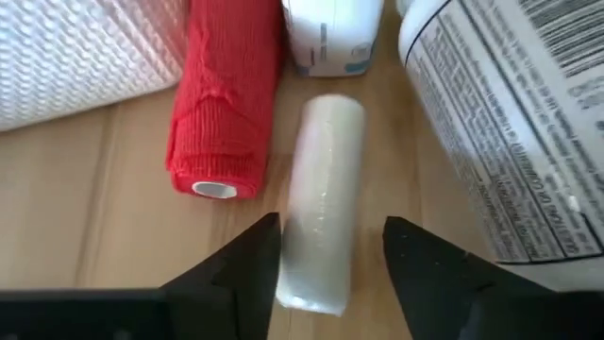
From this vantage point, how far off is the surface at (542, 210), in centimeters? 7.4 cm.
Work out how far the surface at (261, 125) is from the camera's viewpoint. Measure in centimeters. 11.0 cm.
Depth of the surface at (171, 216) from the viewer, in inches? 5.2 in.
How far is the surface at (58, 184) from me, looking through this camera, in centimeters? 13.9 cm.
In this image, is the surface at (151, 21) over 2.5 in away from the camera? Yes.
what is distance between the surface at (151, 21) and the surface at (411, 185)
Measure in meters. 0.120 m.
